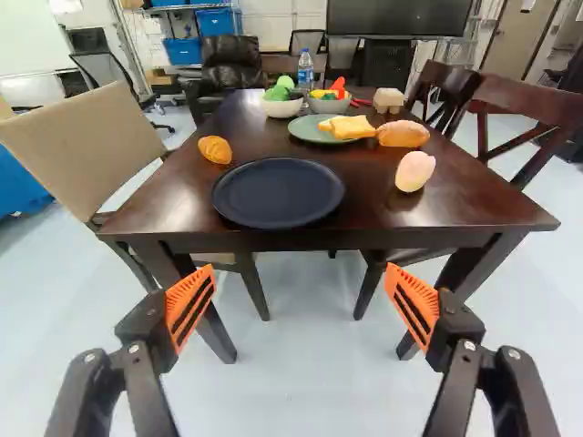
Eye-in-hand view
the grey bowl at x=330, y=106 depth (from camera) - 30.1 inches
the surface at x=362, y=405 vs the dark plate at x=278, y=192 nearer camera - The dark plate at x=278, y=192
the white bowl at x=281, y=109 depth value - 30.1 inches
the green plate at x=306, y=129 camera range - 27.1 inches
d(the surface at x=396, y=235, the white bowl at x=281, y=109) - 24.6 inches
